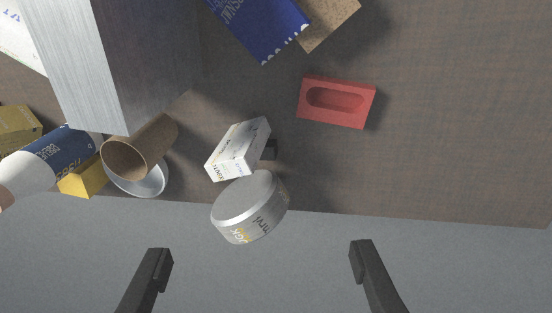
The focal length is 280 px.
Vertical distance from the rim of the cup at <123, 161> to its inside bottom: 66 mm
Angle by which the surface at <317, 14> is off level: 0°
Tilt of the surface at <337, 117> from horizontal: 0°
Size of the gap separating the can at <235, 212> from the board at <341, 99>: 68 mm
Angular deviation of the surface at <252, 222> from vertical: 63°
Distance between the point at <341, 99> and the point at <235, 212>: 149 mm
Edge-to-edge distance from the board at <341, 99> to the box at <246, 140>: 34 mm
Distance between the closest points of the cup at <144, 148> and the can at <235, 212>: 74 mm
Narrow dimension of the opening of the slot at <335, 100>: 20 mm
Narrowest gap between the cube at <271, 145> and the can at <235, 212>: 13 mm
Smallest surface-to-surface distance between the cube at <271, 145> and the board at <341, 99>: 40 mm
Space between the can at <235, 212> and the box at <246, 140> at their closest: 37 mm
